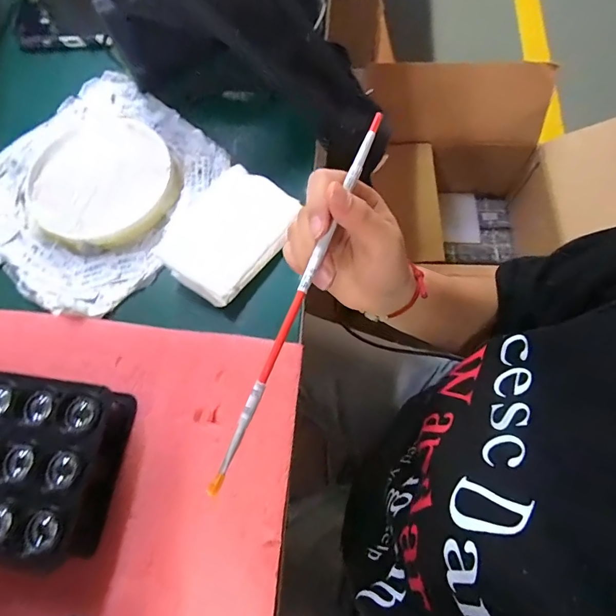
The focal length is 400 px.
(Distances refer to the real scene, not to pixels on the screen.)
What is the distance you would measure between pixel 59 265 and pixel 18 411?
12.7 centimetres

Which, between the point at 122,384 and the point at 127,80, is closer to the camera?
the point at 122,384

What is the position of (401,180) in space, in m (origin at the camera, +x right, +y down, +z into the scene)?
(0.203, -0.276, 0.880)

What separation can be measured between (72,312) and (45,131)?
0.635 feet

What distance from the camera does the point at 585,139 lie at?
852 mm

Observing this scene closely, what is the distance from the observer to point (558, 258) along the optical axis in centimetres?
35.8

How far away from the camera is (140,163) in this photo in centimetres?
34.5

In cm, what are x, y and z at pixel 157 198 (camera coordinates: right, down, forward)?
(-12.4, -9.0, 33.3)

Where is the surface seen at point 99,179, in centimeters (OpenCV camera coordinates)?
(-18.0, -11.1, 34.9)

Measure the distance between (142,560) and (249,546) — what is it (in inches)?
2.57

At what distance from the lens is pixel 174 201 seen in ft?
1.12

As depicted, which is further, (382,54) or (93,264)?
(382,54)

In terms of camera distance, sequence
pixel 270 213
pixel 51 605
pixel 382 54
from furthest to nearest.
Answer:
pixel 382 54
pixel 270 213
pixel 51 605

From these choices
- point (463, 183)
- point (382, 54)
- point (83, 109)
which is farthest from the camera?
point (382, 54)

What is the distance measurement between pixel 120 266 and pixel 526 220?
39.49 inches

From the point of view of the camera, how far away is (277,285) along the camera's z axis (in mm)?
338

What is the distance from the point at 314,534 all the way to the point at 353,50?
4.066 ft

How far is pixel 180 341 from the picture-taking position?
0.973 ft

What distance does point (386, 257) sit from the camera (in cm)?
26.2

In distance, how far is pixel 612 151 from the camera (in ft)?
2.75

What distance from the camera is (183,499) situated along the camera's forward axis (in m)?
0.26

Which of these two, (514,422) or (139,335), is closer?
(514,422)

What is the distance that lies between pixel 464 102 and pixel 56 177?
831mm
